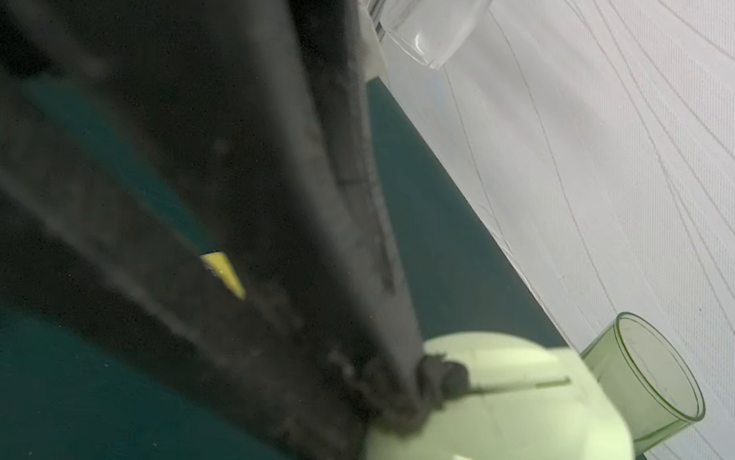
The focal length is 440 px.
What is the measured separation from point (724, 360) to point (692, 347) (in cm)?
3.2

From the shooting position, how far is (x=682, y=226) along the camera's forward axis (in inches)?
16.48

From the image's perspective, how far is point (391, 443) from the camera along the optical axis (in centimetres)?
6.6

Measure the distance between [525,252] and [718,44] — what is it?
0.989 ft

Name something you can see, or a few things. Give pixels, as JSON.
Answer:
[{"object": "plug", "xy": [519, 382]}]

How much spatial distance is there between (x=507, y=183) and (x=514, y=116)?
84 mm

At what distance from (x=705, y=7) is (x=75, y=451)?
59.5 centimetres

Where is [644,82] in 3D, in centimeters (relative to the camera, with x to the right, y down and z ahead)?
(31.0, -15.5, 44.6)

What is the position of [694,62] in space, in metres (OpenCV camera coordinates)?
(0.341, -0.165, 0.405)

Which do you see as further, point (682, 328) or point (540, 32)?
point (540, 32)

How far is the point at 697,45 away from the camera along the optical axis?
0.40 meters

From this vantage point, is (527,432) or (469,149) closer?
(527,432)

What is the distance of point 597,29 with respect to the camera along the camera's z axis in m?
0.49

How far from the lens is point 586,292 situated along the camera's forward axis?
499 mm

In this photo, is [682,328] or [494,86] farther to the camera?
[494,86]

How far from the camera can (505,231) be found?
1.899 ft

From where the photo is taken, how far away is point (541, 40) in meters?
0.54

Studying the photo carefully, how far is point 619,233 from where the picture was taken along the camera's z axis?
1.538ft
